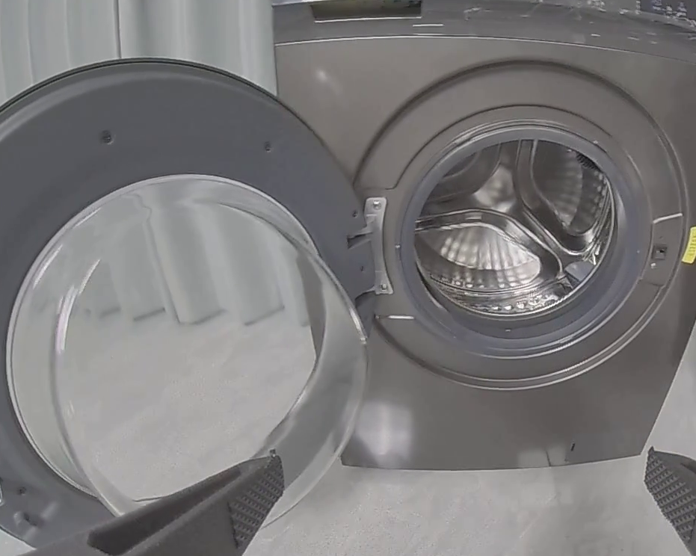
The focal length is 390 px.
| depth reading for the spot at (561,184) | 685 mm |
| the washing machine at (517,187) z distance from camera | 689 mm |
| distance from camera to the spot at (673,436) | 616 mm |
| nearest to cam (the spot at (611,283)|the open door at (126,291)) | the spot at (611,283) |
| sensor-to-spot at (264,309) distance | 1225 mm |
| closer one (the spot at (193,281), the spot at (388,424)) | the spot at (388,424) |
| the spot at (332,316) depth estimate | 385 mm |
